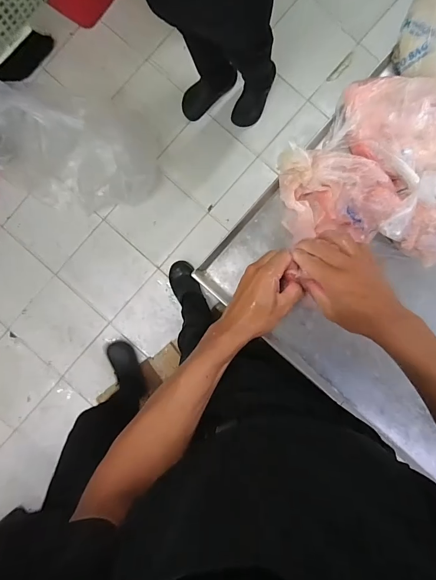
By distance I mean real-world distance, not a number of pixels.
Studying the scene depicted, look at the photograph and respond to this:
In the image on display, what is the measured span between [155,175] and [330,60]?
2.631 feet

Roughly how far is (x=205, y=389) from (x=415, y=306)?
1.231 ft

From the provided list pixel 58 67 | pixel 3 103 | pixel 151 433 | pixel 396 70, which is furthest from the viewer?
pixel 58 67

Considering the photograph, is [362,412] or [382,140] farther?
[362,412]

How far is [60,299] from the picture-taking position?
1388 mm

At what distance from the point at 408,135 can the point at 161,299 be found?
107.2cm

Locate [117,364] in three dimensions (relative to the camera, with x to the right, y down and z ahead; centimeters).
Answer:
(-40.3, 29.9, 135.5)

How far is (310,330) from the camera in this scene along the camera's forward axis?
525mm

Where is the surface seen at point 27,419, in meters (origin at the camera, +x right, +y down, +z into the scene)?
(-0.804, 0.549, 1.429)

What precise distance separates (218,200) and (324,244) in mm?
1018

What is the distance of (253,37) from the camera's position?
81.0cm

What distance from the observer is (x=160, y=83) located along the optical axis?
4.425 feet

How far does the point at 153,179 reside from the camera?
131.9cm

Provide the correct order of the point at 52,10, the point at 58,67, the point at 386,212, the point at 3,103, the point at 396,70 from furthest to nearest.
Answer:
the point at 58,67, the point at 52,10, the point at 3,103, the point at 396,70, the point at 386,212

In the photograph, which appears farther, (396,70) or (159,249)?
(159,249)

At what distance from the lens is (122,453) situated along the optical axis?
0.370m

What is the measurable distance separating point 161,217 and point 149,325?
1.440 feet

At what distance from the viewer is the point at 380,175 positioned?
47.6cm

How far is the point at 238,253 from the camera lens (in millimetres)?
525

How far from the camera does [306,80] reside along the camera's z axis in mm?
1338

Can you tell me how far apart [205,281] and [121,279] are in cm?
92.6

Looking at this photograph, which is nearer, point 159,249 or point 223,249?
point 223,249

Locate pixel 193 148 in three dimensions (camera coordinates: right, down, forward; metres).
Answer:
(-0.098, -0.569, 1.356)
